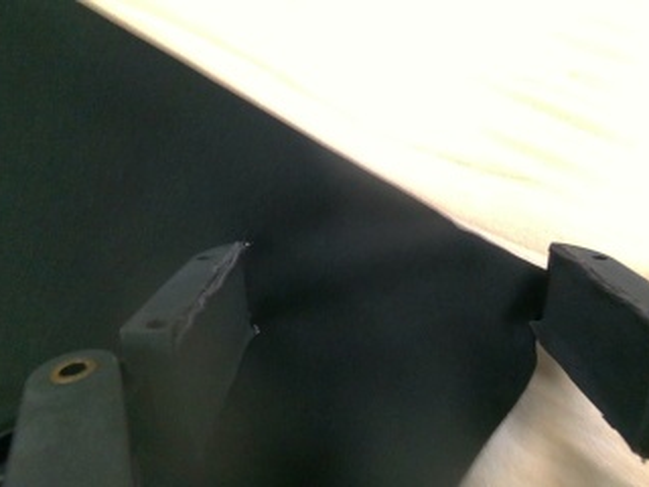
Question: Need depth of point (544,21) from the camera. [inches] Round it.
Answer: 6

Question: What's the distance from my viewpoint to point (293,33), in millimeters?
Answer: 170

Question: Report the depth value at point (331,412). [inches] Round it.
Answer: 4

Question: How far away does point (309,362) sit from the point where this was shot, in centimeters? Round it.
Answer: 10

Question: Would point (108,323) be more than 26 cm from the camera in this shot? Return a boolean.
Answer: false

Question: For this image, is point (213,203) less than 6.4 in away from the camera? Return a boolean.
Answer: true

